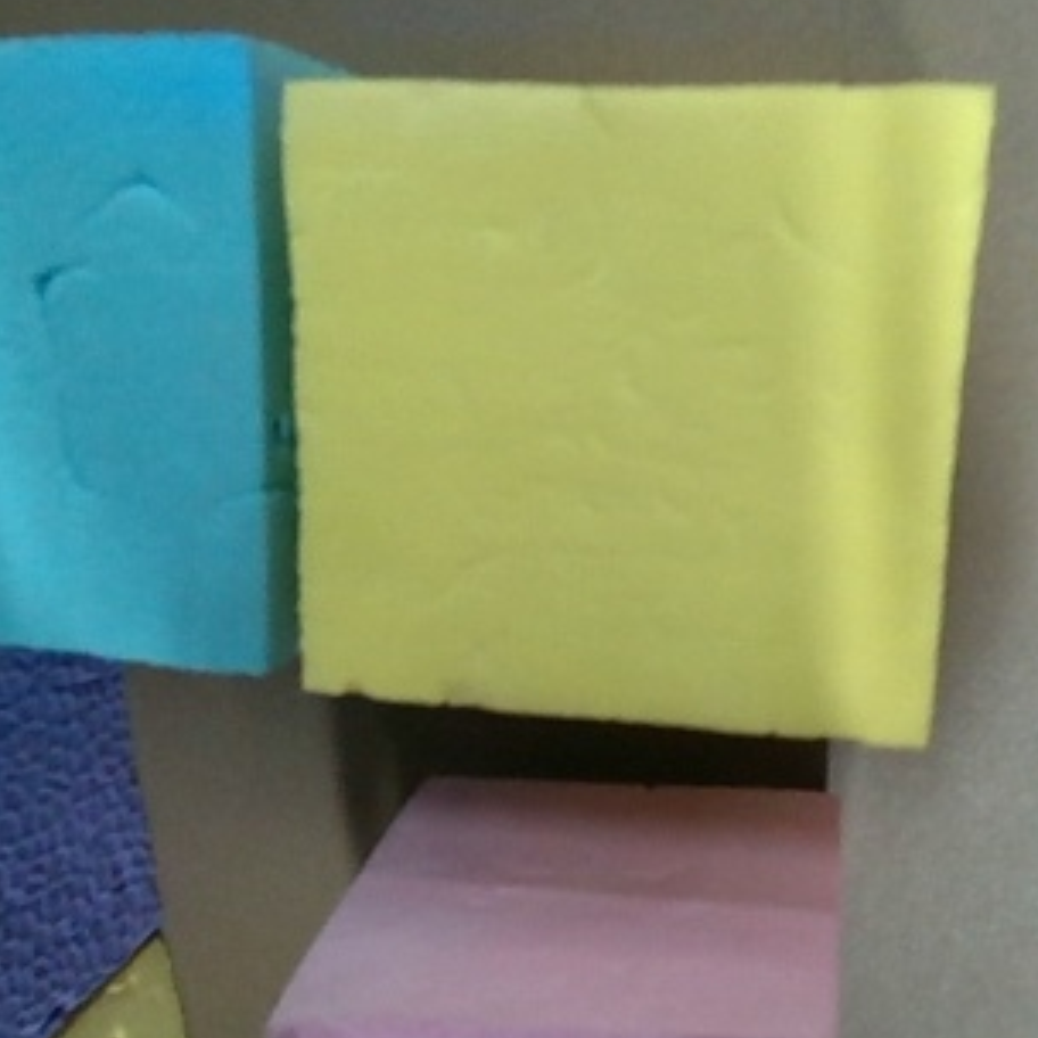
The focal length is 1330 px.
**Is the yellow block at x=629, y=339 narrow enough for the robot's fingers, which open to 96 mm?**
Yes

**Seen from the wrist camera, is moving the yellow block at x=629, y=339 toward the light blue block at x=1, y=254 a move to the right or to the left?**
left

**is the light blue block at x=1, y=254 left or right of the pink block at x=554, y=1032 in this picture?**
left

